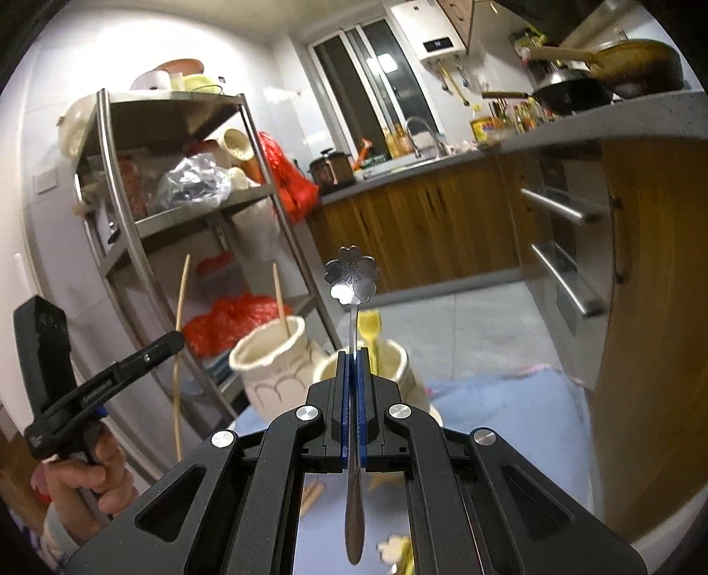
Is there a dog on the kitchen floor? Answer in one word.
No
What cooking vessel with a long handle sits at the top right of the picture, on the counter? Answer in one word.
Pan
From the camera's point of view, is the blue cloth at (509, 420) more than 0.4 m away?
no
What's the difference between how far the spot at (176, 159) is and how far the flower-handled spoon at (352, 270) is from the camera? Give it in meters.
Just about 0.707 m.
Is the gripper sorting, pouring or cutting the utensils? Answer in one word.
Sorting
